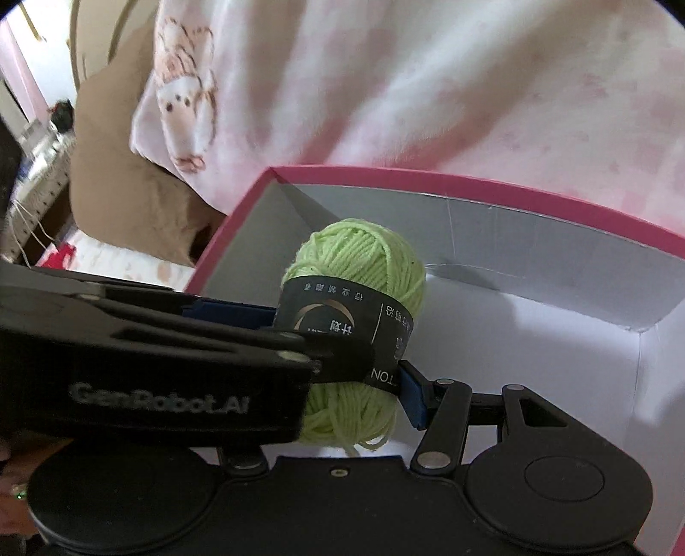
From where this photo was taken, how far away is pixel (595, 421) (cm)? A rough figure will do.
15 centimeters
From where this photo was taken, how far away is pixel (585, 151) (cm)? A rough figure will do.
11 centimeters
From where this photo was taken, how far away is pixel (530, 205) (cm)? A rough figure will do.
13 centimeters
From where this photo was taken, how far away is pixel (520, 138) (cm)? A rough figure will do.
13 centimeters
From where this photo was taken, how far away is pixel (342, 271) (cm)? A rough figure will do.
14 centimeters
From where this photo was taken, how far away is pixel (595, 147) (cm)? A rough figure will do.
11 centimeters
